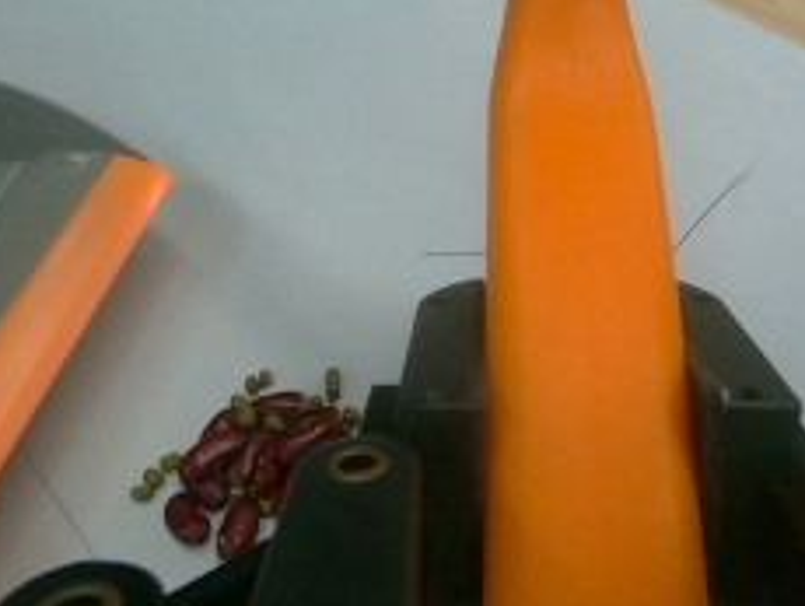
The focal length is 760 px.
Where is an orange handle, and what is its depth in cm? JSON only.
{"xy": [596, 597], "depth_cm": 7.3}
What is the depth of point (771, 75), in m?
0.29
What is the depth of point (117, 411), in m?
0.20
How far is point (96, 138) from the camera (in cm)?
25.2
